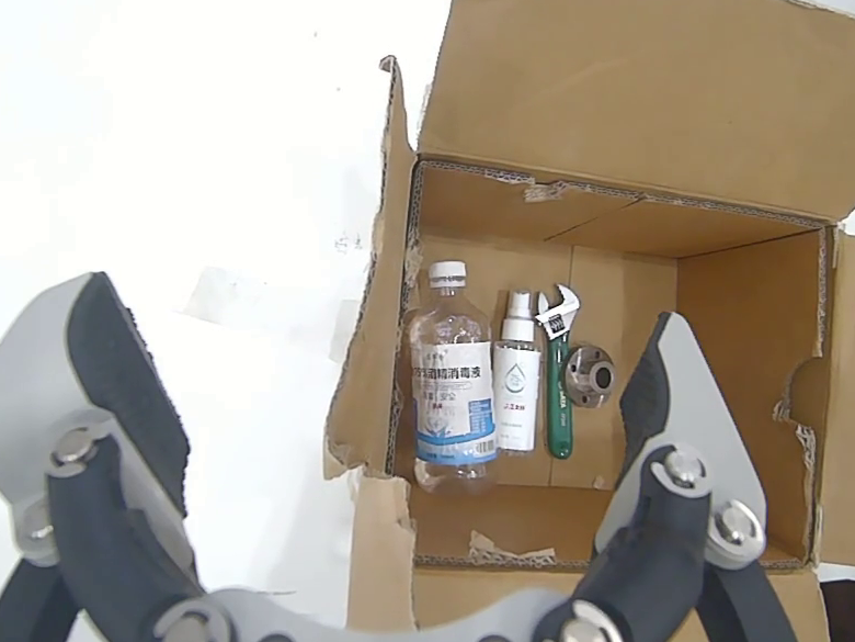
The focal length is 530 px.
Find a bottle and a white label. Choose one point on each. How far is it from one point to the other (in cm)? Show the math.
Bottle: pixel (449, 336), depth ≈ 40.4 cm
White label: pixel (455, 425), depth ≈ 39.1 cm
Gap in the image plane ≈ 6.5 cm
Depth gap = 40.4 - 39.1 = 1.3 cm
Distance = sqrt(gap in the image plane^2 + depth gap^2) = sqrt(6.5^2 + 1.3^2) = 6.6 cm
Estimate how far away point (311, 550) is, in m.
0.44
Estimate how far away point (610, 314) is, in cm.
48.8
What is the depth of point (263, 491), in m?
0.43
